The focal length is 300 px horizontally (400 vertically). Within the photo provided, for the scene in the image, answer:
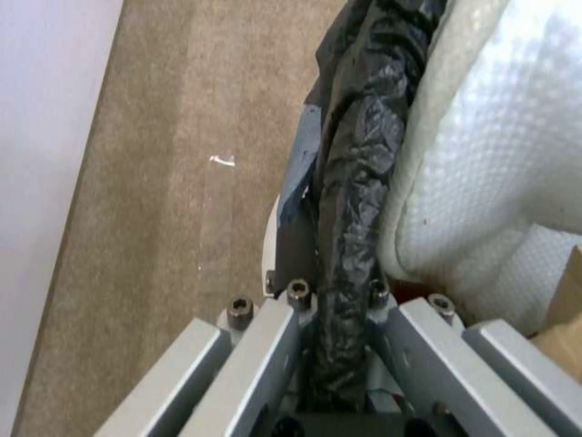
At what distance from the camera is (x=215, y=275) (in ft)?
1.506

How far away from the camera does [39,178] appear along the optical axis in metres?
0.391

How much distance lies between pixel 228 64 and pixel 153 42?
15.2 centimetres

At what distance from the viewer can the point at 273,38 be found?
2.008 ft

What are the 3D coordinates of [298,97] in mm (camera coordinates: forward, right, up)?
(576, 15, 174)

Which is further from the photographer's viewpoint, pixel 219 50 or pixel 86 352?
pixel 219 50

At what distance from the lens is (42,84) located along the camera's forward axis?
1.283ft

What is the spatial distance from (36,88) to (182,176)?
0.202 m

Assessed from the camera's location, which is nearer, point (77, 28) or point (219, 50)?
point (77, 28)

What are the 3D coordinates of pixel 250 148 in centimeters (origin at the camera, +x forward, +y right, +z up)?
(53.1, -7.2, 9.3)

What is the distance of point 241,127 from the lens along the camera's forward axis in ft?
1.776

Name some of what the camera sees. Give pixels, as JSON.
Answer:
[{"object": "black plastic bag", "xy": [352, 182]}]

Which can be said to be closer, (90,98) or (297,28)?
(90,98)

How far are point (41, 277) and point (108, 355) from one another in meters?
0.118

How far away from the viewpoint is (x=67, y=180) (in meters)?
0.445

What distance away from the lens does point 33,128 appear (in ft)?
1.245

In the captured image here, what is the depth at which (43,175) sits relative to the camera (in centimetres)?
39.8

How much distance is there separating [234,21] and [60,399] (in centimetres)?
56.5
